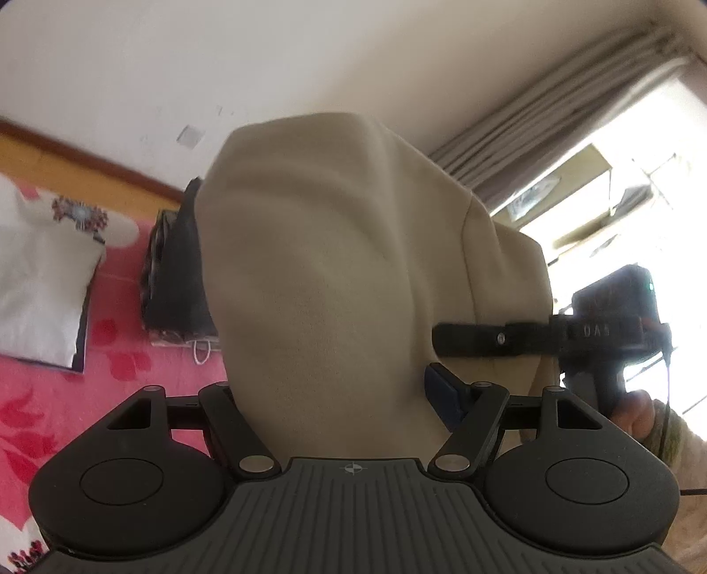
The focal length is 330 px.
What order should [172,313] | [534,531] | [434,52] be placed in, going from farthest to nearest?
[434,52], [172,313], [534,531]

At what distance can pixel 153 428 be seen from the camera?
6.7 cm

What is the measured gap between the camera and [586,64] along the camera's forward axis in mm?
938

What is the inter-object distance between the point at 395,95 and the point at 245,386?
53.17 inches

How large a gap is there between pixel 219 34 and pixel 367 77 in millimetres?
574

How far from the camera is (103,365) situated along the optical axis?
14.28 inches

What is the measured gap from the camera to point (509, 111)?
1.180m

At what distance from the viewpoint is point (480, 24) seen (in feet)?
2.940

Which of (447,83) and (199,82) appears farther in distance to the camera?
(447,83)

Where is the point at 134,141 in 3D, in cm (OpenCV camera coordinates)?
(-88.2, -59.8, 101.2)

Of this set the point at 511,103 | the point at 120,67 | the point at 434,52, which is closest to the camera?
the point at 120,67

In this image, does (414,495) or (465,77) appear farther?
(465,77)

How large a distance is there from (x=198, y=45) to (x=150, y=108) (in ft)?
1.014

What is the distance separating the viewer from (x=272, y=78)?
98.8cm

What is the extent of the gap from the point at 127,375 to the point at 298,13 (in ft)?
3.655

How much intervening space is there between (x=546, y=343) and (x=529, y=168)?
125.7 centimetres

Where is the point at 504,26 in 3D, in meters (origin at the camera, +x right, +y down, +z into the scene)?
(0.598, -1.051, 0.898)

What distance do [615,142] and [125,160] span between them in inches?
92.19

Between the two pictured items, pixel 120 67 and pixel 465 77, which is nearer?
pixel 120 67

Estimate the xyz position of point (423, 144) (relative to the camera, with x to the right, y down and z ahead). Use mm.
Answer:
(319, -679, 1408)

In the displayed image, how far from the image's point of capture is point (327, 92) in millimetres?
1094

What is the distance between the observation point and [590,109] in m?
0.929

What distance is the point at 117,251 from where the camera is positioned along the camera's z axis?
1.503ft
